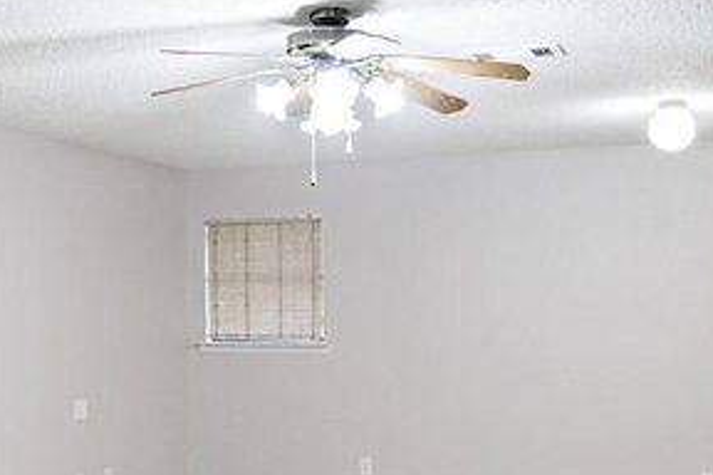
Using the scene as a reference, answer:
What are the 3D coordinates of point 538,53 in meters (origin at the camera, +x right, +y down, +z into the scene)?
(0.69, -0.70, 4.38)

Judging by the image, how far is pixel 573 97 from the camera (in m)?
5.37

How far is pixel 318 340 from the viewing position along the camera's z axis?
751cm

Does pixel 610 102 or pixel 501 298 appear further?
pixel 501 298

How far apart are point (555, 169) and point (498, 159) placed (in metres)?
0.36

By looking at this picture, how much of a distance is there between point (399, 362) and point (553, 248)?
4.02 ft

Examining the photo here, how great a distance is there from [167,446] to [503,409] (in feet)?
7.45

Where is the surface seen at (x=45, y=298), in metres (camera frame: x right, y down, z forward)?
(-1.79, 0.35, 6.16)

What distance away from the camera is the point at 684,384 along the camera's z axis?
6827 mm

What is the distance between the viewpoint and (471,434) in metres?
7.16

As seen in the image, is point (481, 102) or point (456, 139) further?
point (456, 139)

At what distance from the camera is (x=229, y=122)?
226 inches

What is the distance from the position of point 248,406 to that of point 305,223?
1.34 metres

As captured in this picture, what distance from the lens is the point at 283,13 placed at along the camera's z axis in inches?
143

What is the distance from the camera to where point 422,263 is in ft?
24.0

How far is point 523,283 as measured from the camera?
713cm

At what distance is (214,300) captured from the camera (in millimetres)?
7788

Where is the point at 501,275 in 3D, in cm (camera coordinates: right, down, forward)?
(91, 25, 717)

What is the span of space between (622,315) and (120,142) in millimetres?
3235

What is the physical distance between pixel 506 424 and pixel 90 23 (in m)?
4.32
